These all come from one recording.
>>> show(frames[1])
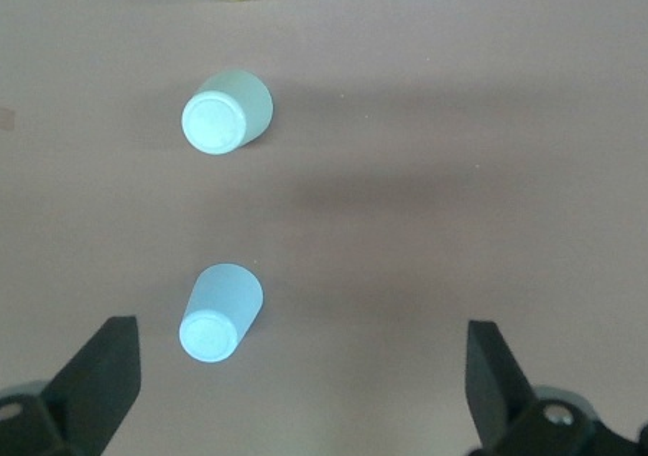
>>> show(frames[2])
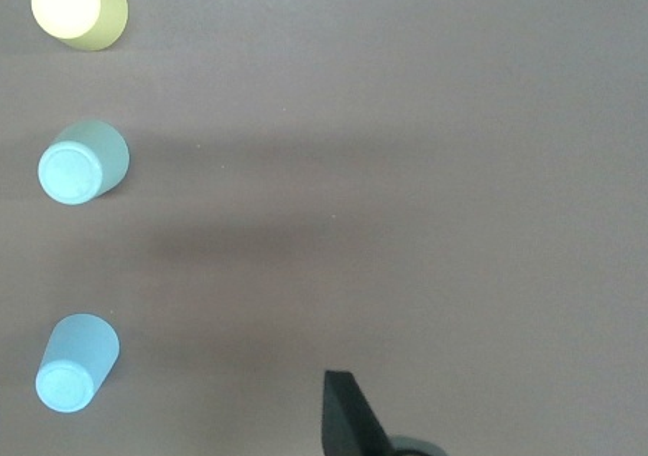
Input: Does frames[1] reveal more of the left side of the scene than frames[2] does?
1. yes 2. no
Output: 1
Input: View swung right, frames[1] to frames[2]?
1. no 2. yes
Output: 2
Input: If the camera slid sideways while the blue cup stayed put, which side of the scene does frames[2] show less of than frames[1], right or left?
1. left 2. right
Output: 1
